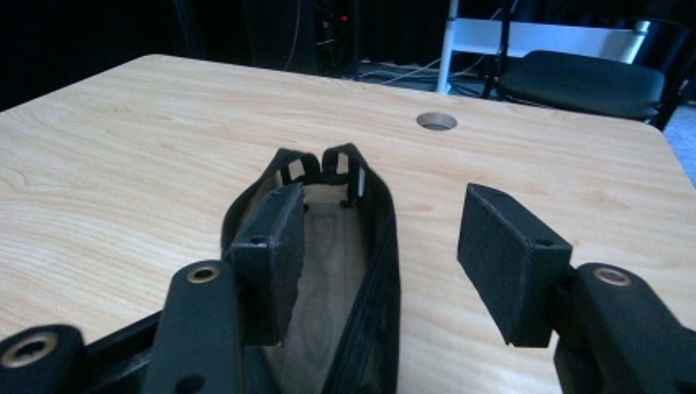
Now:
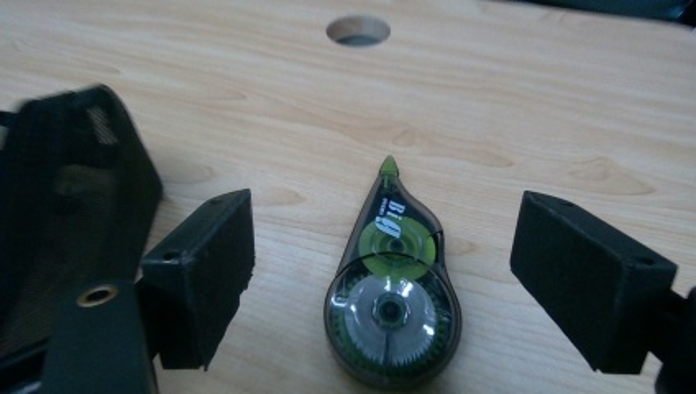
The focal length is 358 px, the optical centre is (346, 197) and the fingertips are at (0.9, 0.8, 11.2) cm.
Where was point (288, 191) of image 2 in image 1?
[422, 204]
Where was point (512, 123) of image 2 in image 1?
[543, 174]
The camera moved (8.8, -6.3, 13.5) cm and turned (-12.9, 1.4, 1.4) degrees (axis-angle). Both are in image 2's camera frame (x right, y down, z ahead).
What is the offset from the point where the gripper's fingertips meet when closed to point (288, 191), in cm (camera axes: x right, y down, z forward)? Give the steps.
Same point in image 1: (422, 204)
Lens distortion: small
Without the rotation = (422, 204) rotated by (12.9, -1.4, -1.4) degrees = (414, 121)
Parallax in x = 414 - 288 = 126 px
Pixels from centre = 414 - 346 = 68 px
Depth = (focal length · move right - pixels from centre · move ahead) / parallax = (358 · 8.8 - 68 · 13.5) / 126 = (3150.4 - 918) / 126 = 2232.4 / 126 = 17.7 cm
Right of the camera = (x - centre x) · depth / focal length = (288 - 346) · 17.7 / 358 = -2.9 cm
Down from the camera = (y - centre y) · depth / focal length = (191 - 197) · 17.7 / 358 = -0.3 cm
Offset = (right, down, depth) - fingertips = (-2.9, -0.3, 17.7) - (0.9, 0.8, 11.2) = (-3.8, -1.1, 6.5) cm
If I closed now, would that point be between the fingertips? no
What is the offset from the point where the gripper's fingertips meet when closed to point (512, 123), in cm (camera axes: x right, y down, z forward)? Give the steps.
Same point in image 1: (543, 174)
Lens distortion: small
Without the rotation = (543, 174) rotated by (12.9, -1.4, -1.4) degrees = (538, 86)
Parallax in y = 86 - 123 = -37 px
Pixels from centre = 86 - 197 = -111 px
Depth = (focal length · move down - pixels from centre · move ahead) / parallax = (358 · (-6.3) - (-111) · 13.5) / (-37) = (-2255.4 - (-1498.5)) / (-37) = -756.9 / (-37) = 20.5 cm
Right of the camera = (x - centre x) · depth / focal length = (512 - 346) · 20.5 / 358 = 9.5 cm
Down from the camera = (y - centre y) · depth / focal length = (123 - 197) · 20.5 / 358 = -4.2 cm
Offset = (right, down, depth) - fingertips = (9.5, -4.2, 20.5) - (0.9, 0.8, 11.2) = (8.6, -5.0, 9.3) cm
If I closed now, would that point be between the fingertips? no
